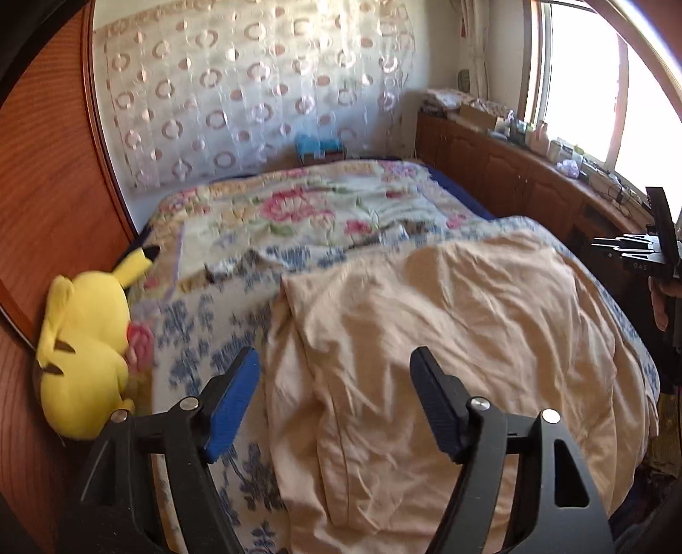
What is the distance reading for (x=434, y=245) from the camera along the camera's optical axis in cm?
33.0

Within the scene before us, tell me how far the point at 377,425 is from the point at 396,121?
7.296 feet

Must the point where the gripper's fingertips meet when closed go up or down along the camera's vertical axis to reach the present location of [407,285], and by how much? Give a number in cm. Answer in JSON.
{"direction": "up", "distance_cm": 3.6}

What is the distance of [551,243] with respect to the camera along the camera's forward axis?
1.180ft

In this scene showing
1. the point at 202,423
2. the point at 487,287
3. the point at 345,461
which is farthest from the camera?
the point at 487,287

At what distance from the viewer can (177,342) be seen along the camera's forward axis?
229 mm

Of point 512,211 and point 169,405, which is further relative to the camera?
point 512,211

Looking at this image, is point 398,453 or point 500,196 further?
point 500,196

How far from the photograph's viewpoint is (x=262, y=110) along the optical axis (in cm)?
148.7

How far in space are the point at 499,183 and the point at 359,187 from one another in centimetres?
100.1

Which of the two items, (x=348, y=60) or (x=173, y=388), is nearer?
(x=173, y=388)

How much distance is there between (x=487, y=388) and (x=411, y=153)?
2307mm

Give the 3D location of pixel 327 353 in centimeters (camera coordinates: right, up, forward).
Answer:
(-0.6, -5.5, 21.5)

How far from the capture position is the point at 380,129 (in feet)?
5.963

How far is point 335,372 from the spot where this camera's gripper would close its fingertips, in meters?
0.077

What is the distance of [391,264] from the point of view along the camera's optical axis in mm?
306

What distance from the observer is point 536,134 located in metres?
1.110

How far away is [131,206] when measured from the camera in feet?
5.046

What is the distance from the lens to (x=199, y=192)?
1041 millimetres

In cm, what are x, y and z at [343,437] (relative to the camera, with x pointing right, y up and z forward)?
(0.7, -10.9, 16.9)

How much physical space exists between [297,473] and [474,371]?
0.171 metres

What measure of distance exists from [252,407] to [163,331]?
0.137 metres

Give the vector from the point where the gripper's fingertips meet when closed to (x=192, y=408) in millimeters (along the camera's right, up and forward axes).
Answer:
(-44, -3, -63)

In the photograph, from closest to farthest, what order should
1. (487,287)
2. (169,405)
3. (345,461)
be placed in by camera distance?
1. (345,461)
2. (169,405)
3. (487,287)

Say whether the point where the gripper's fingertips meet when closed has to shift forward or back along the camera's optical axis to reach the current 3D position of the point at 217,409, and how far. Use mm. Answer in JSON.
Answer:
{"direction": "back", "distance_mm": 61}

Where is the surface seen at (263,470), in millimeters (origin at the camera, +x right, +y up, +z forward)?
(-52, -135, 154)

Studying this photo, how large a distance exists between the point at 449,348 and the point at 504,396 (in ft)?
0.238
